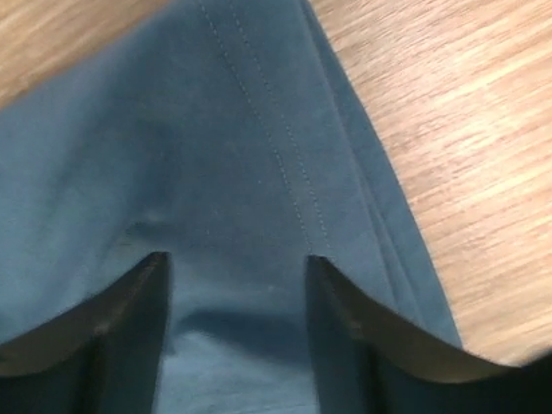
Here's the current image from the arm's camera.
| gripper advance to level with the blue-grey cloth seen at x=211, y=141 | 0.032 m |
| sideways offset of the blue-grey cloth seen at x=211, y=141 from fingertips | left by 0.007 m |
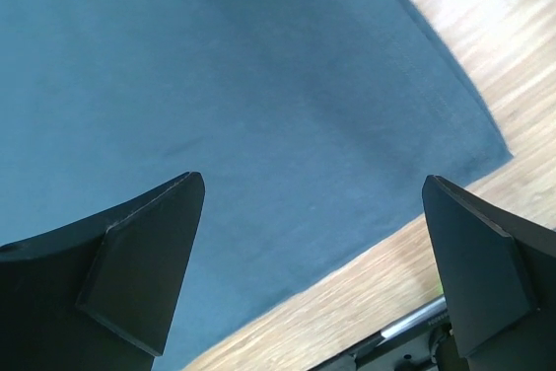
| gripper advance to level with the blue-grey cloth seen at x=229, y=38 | 0.103 m |
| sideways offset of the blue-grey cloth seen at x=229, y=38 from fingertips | left by 0.048 m |
